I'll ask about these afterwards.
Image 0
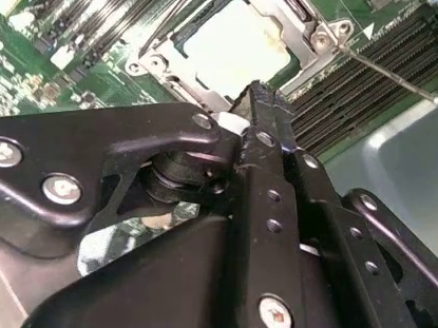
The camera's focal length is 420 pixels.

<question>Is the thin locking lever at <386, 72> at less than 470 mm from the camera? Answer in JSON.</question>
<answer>{"result": true}</answer>
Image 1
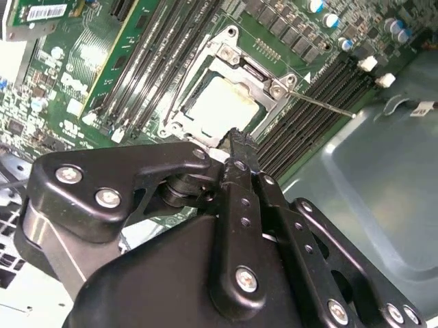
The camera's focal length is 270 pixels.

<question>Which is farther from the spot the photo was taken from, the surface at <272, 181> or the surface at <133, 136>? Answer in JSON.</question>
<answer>{"result": "surface at <133, 136>"}</answer>
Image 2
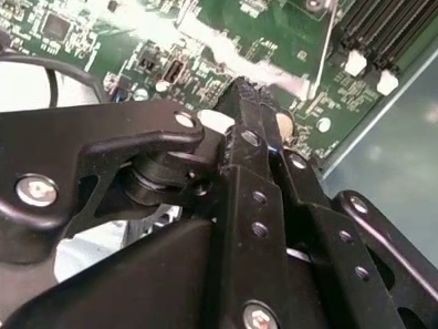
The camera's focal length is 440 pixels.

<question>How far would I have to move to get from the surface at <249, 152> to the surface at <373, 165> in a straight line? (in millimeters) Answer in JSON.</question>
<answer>{"result_mm": 124}</answer>
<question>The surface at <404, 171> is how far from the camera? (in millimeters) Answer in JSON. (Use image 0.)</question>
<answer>{"result_mm": 211}</answer>
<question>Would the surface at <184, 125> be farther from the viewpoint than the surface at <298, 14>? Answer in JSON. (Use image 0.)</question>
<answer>{"result": false}</answer>
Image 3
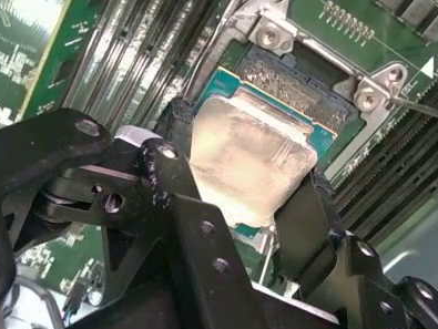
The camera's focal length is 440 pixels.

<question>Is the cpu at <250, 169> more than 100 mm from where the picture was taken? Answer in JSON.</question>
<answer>{"result": true}</answer>
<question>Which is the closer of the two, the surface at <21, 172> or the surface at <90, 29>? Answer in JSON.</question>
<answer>{"result": "surface at <21, 172>"}</answer>
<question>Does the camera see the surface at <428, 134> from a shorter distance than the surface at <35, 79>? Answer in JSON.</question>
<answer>{"result": false}</answer>
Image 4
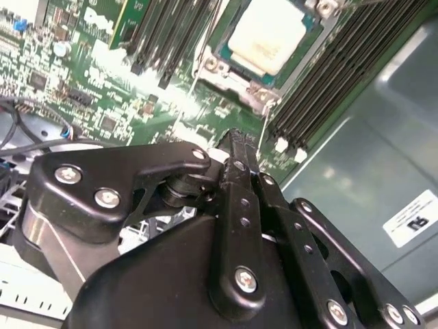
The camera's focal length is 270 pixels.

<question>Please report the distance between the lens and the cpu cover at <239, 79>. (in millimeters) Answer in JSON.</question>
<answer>{"result_mm": 201}</answer>
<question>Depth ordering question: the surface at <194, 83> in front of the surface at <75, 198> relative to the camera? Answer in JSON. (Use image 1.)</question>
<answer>{"result": false}</answer>
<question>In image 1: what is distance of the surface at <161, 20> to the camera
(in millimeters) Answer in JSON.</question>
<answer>{"result_mm": 179}</answer>
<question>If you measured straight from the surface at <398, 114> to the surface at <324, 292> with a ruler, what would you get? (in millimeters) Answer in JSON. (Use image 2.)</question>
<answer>{"result_mm": 161}</answer>
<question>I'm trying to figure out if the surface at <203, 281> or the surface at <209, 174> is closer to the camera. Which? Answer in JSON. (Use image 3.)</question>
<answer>{"result": "surface at <203, 281>"}</answer>
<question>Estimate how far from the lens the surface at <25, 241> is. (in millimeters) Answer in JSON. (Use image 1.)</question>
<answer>{"result_mm": 73}</answer>
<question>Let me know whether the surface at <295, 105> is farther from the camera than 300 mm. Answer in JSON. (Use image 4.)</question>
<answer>{"result": false}</answer>
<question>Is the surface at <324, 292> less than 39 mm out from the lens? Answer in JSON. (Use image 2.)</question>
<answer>{"result": false}</answer>
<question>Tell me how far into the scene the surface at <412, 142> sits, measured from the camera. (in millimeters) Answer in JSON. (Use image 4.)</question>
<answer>{"result_mm": 159}</answer>
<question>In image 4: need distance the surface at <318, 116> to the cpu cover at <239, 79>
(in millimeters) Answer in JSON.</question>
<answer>{"result_mm": 74}</answer>
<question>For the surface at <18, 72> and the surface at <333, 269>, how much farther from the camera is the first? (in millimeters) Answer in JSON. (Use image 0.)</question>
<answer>{"result_mm": 135}</answer>
